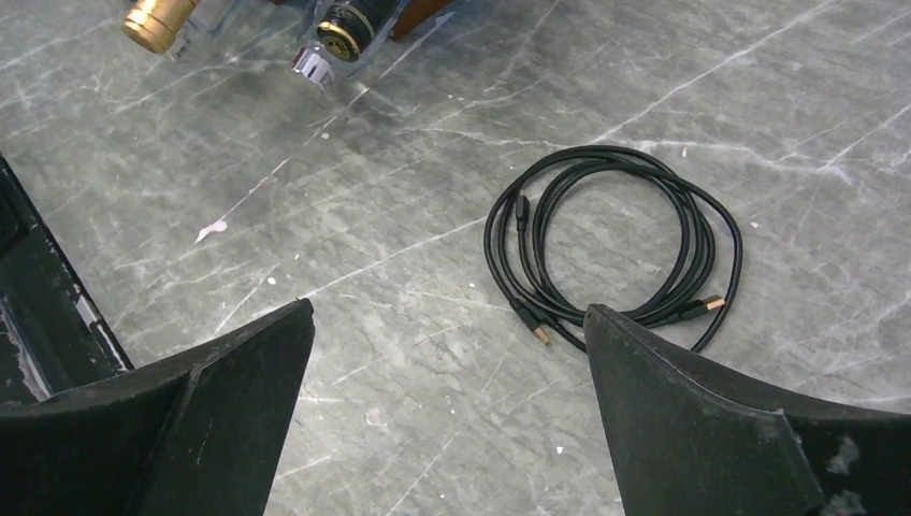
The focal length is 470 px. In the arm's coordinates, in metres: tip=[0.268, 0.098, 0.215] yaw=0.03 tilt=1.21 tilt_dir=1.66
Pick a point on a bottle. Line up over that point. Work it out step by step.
Bottle: pixel (346, 24)
Spot straight below the gripper: (500, 374)
Error right in the image ≈ -0.070 m
Error up in the image ≈ 0.181 m
Image right, in the arm's axes = (cos(yaw), sin(yaw)) = (cos(0.03), sin(0.03)) = (1.000, 0.030)
Image up, in the arm's axes = (-sin(yaw), cos(yaw)) = (-0.030, 1.000)
Move = error right × image right + error up × image up = -0.070 × (1.000, 0.030) + 0.181 × (-0.030, 1.000) = (-0.075, 0.179) m
Goal = tip + move = (0.268, 0.098) + (-0.075, 0.179) = (0.193, 0.277) m
Distance to move = √((-0.075)² + 0.179²) = 0.194 m
Lined up already (within 0.02 m)? 0.194 ≥ 0.02, so no
